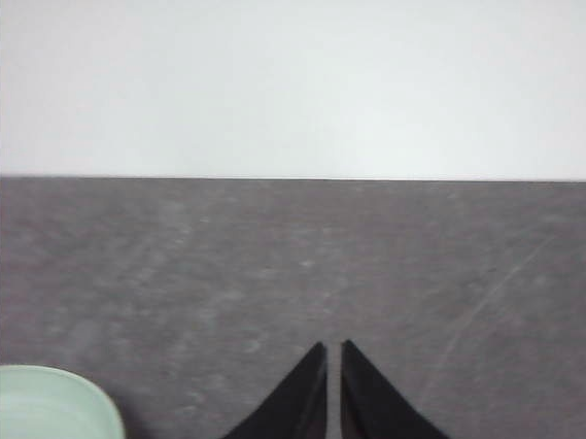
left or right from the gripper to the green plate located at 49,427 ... left
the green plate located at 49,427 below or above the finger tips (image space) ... below
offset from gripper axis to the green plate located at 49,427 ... left by 6.7 inches and down by 5.1 inches
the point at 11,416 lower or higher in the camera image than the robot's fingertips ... lower
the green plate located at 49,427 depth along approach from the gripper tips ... 4.6 inches
